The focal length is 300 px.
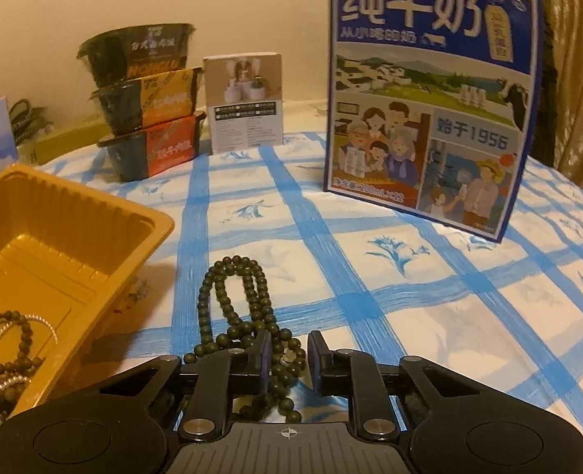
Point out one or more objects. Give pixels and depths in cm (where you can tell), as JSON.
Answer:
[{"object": "dark green bead necklace", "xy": [236, 300]}, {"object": "tray", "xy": [84, 210], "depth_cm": 21.8}, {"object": "small white box", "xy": [246, 103], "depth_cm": 50.9}, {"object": "dark blue milk carton", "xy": [433, 107], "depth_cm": 27.3}]

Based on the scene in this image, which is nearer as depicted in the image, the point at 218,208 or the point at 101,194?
the point at 101,194

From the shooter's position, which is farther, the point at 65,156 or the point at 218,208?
the point at 65,156

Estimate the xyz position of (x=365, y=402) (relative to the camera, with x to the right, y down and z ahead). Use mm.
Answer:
(18, 39, 63)

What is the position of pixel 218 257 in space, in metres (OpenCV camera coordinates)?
(-0.064, 0.018, 0.265)

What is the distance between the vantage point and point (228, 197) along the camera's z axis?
1.225 feet

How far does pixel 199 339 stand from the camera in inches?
7.39

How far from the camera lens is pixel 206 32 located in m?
0.907

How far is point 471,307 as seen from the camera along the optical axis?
0.206 meters

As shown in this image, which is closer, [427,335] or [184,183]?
[427,335]

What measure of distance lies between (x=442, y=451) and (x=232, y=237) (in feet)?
0.879

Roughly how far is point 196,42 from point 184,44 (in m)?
0.630

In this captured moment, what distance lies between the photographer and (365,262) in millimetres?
257

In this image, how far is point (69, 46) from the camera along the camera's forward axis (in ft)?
2.490

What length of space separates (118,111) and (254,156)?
247 mm

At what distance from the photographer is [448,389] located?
0.069 metres

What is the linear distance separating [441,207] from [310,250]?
0.163 m

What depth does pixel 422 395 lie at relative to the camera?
6.4 centimetres
